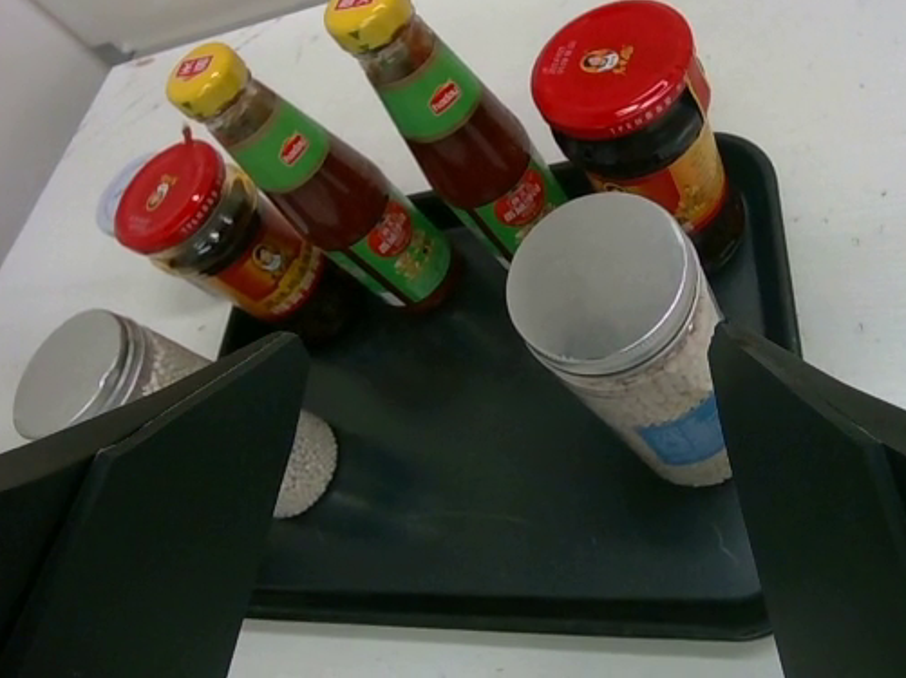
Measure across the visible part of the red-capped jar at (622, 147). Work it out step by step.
Physical span ≈ 5.5 cm
Edges: (573, 164), (705, 120)
Span in pixels = √((705 - 573)² + (164 - 120)²) = 139 px
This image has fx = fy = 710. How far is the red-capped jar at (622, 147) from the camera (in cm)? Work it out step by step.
Distance from the camera = focal length × physical span / span in pixels = 710 × 5.5 / 139 = 28.1 cm
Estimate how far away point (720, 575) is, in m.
0.291
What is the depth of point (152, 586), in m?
0.089
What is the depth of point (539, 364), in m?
0.376
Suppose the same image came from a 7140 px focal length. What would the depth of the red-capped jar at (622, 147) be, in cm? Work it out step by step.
Distance from the camera = focal length × physical span / span in pixels = 7140 × 5.5 / 139 = 282.5 cm
